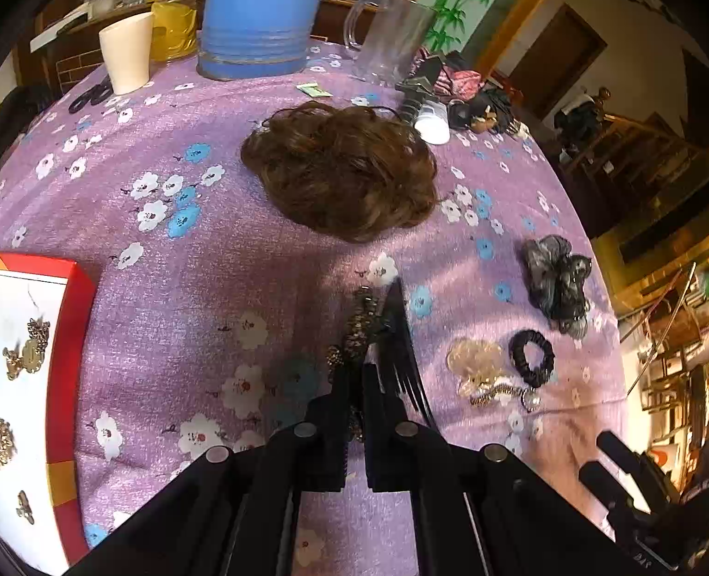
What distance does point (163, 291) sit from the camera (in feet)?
0.468

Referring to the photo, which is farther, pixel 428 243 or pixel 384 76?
pixel 384 76

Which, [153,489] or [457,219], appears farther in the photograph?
[457,219]

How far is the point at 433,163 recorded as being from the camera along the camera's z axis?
182mm

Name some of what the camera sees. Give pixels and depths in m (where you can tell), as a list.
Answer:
- red-rimmed box (64, 341)
- cream cup (126, 51)
- brown hairpiece (342, 172): 0.159 m

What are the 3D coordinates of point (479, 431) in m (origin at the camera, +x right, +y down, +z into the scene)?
(0.087, 0.099, 0.165)

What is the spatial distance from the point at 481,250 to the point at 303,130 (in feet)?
0.598

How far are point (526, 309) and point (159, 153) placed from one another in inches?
14.03

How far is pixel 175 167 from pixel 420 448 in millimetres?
243

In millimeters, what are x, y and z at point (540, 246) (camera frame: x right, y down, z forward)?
(185, -43, 237)

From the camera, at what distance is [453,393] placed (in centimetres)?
17.2

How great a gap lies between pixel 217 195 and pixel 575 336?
341 mm

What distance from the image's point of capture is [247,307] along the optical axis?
0.156 meters

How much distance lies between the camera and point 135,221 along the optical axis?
0.153 metres

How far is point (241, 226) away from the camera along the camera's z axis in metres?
0.177

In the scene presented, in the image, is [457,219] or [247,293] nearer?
[247,293]

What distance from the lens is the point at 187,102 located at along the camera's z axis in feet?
0.705

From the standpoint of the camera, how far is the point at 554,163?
210.0 cm
